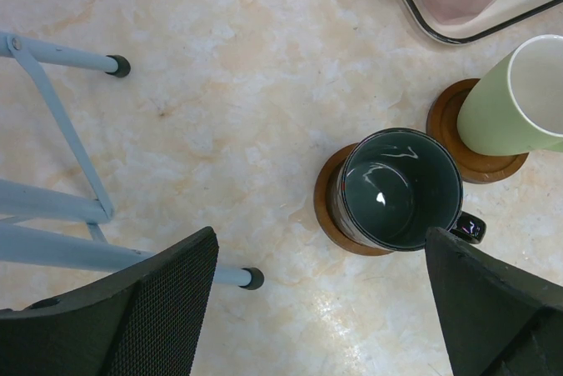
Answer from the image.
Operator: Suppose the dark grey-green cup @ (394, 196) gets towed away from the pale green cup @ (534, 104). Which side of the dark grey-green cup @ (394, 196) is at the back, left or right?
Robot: right
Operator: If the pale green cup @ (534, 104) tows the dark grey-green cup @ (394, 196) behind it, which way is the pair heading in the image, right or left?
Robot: right
